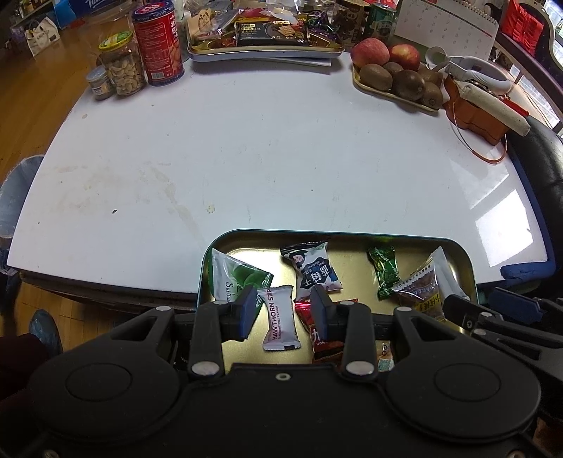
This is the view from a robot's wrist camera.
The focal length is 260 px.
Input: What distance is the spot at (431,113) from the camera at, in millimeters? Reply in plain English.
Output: In this image, the depth of the spot at (431,113) is roughly 431 millimeters.
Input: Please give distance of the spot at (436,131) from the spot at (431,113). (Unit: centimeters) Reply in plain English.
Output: The 3D distance between the spot at (436,131) and the spot at (431,113) comes to 5.5 centimeters.
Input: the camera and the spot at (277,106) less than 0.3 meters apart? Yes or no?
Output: no
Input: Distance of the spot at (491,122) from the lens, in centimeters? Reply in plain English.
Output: In this image, the depth of the spot at (491,122) is roughly 38.4 centimeters.
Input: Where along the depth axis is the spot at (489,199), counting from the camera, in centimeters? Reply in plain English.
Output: Looking through the camera, the spot at (489,199) is about 35.4 centimeters away.
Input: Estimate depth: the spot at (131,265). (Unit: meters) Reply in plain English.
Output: The camera is separated from the spot at (131,265) by 0.265 meters.
